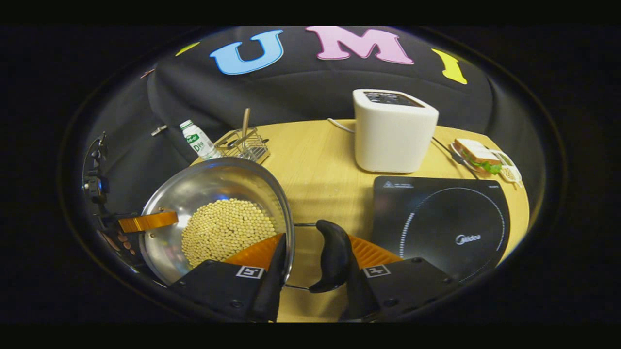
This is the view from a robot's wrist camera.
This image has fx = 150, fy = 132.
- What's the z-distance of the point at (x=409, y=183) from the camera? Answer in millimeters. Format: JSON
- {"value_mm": 180}
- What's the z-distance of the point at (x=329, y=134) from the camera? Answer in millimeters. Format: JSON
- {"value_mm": 408}
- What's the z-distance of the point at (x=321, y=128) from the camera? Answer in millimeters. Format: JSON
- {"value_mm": 450}
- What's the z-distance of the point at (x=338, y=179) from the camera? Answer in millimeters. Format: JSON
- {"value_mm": 281}
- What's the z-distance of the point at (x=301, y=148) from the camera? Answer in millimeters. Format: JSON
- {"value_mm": 382}
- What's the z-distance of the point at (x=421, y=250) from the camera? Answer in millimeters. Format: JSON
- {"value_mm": 114}
